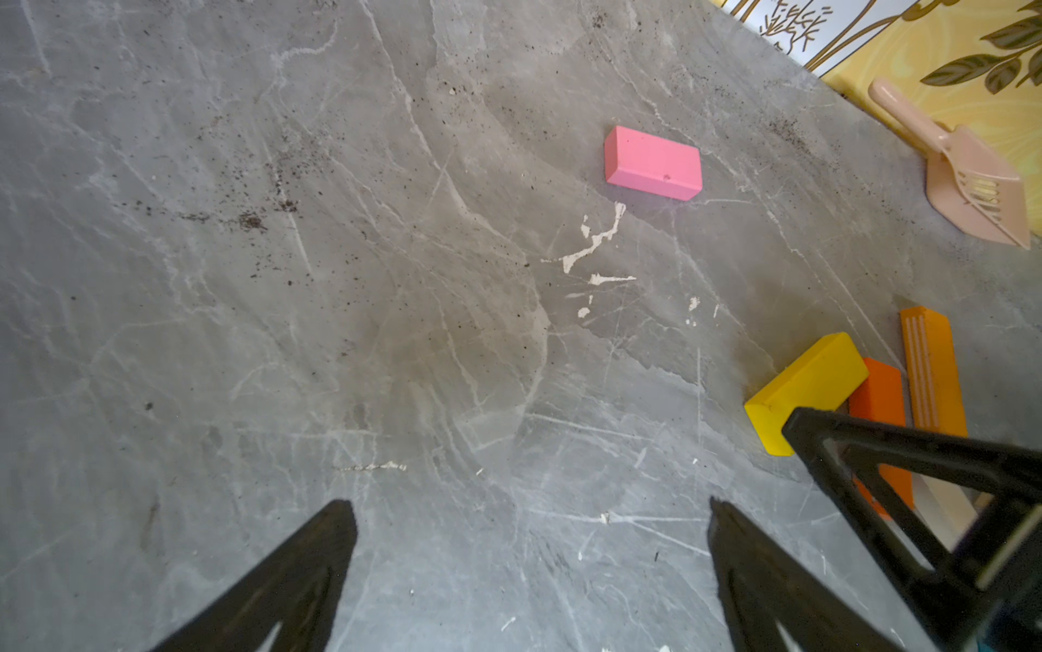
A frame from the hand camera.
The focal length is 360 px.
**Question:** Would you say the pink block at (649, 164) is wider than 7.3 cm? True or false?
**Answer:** False.

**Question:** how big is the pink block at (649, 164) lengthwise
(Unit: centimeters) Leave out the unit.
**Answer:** 6.3

